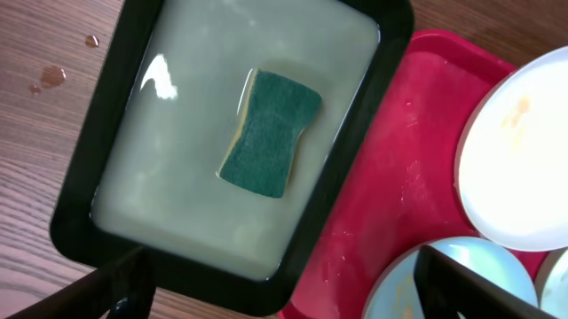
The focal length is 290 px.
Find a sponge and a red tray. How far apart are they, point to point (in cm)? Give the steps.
Sponge: pixel (280, 105), depth: about 21.6 cm
Red tray: pixel (397, 211), depth: about 27.3 cm
Gap in the image plane: about 14.2 cm
Depth gap = 27.3 - 21.6 = 5.7 cm
Total distance = sqrt(gap in the image plane^2 + depth gap^2) = sqrt(14.2^2 + 5.7^2) = 15.3 cm
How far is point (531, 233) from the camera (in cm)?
27.8
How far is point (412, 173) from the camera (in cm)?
26.8
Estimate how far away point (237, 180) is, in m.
0.22
